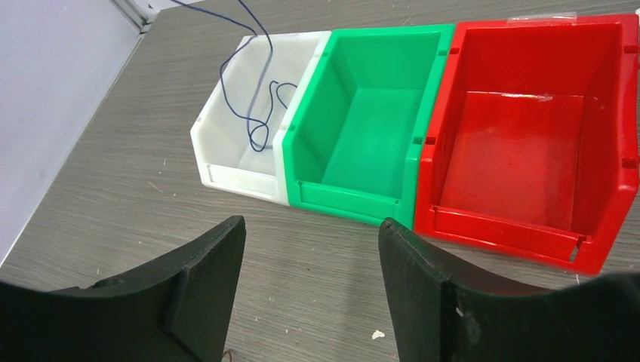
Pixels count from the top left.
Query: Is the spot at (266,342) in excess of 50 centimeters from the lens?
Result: nope
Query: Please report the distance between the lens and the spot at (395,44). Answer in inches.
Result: 12.4 inches
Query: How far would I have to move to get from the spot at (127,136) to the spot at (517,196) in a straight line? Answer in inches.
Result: 21.8 inches
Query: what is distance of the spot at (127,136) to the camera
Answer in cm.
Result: 53.5 centimeters
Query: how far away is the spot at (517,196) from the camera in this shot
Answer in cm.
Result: 27.3 centimeters
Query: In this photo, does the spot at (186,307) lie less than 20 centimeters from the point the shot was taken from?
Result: yep
